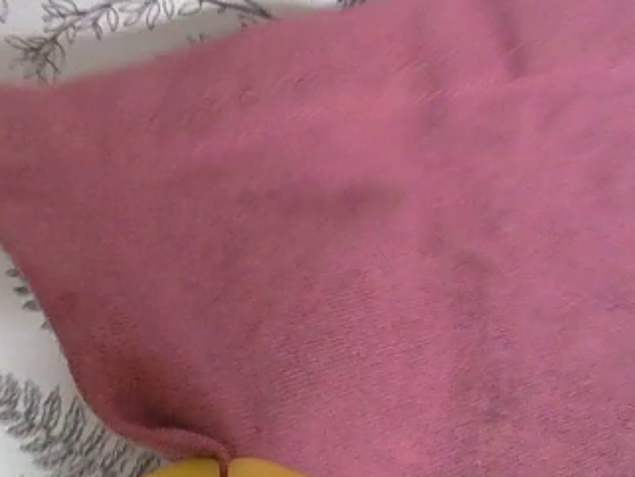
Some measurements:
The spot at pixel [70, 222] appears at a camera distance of 0.14 m.
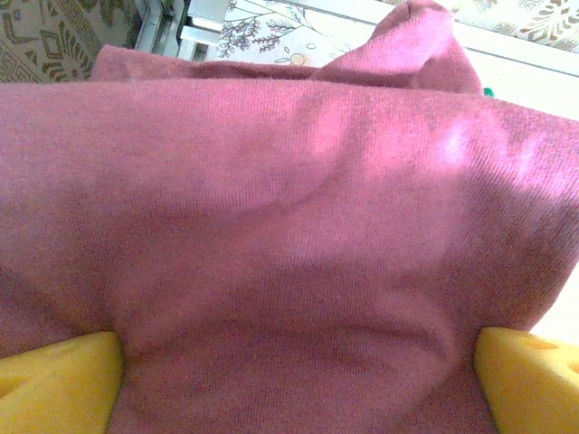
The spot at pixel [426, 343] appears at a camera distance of 0.08 m.
